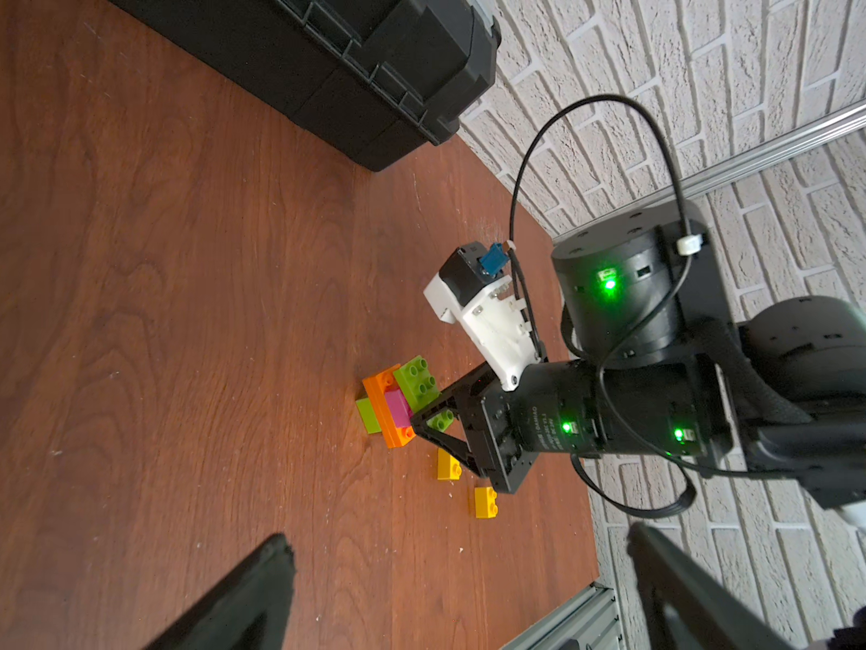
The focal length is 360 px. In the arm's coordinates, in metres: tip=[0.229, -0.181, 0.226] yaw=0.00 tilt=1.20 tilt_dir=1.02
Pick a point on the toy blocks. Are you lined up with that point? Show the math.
Toy blocks: at (404, 393)
Where the gripper would land if lowered vertically: (167, 530)
Offset right in the picture ≈ 0.123 m
Offset up in the picture ≈ 0.096 m
Picture right, in the arm's axes = (cos(yaw), sin(yaw)) = (cos(0.00), sin(0.00)) = (1.000, 0.000)
Picture up, in the arm's axes = (-sin(yaw), cos(yaw)) = (0.000, 1.000)
Move = offset right × picture right + offset up × picture up = 0.123 × (1.000, 0.000) + 0.096 × (0.000, 1.000) = (0.123, 0.096) m
Target = tip + move = (0.229, -0.181) + (0.123, 0.096) = (0.352, -0.085) m
Length of the move = √(0.123² + 0.096²) = 0.156 m
Lined up (within 0.02 m)? 0.156 ≥ 0.02, so no
